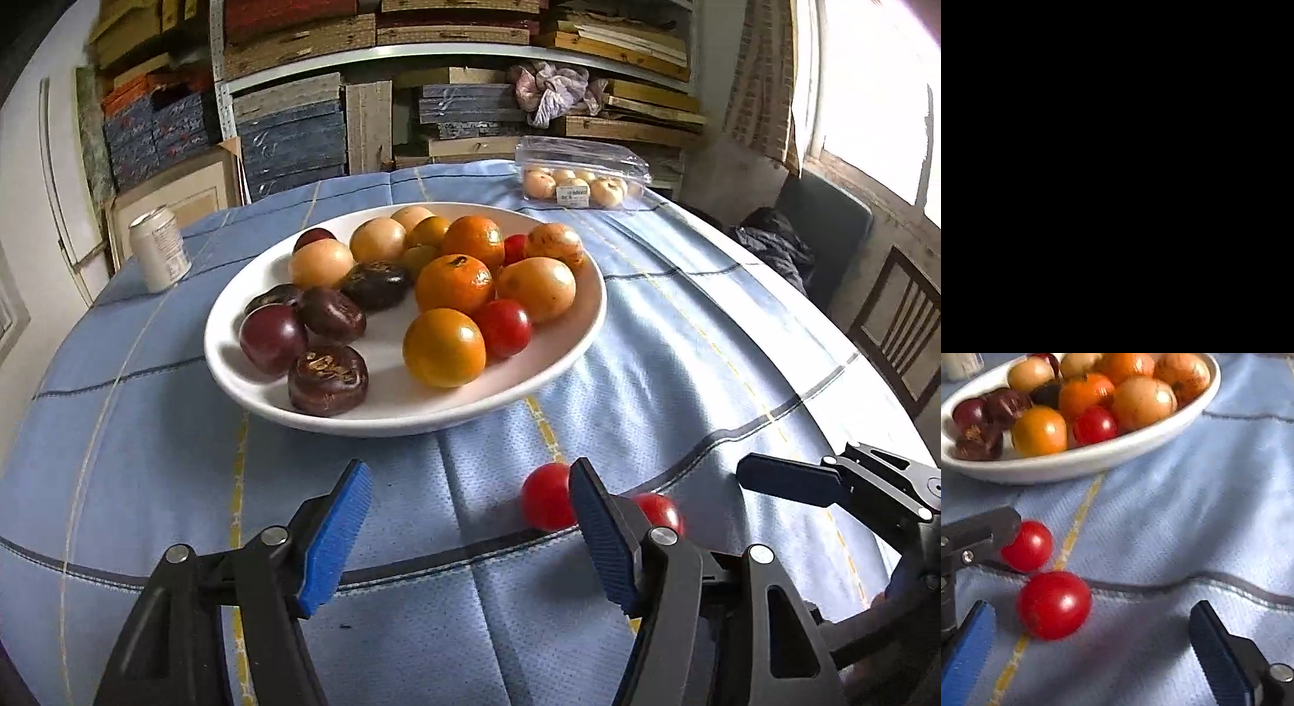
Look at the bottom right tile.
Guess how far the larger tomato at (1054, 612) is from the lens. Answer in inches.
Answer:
The camera is 5.1 in from the larger tomato at (1054, 612).
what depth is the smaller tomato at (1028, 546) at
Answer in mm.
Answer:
Roughly 160 mm.
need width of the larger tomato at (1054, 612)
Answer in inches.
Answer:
1.3 in or so.
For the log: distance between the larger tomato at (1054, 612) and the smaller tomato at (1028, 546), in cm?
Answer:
approx 4.2 cm
